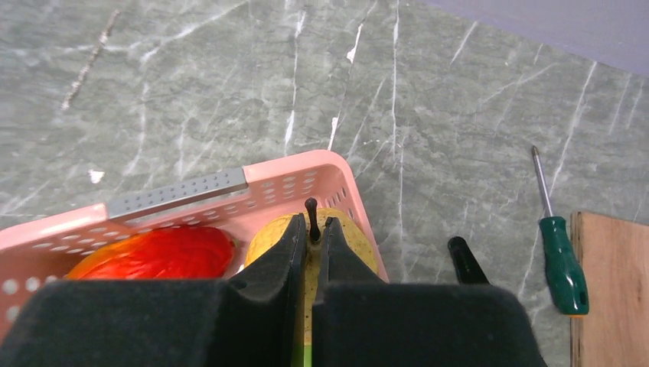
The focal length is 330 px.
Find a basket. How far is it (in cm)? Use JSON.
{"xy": [249, 194], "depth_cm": 23.1}
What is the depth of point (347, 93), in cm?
32.1
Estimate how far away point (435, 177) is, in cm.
31.5
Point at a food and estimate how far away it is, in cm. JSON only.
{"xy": [183, 252], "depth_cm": 22.0}
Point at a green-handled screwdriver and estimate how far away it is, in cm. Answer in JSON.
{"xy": [564, 273], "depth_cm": 29.0}
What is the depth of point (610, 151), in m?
0.356
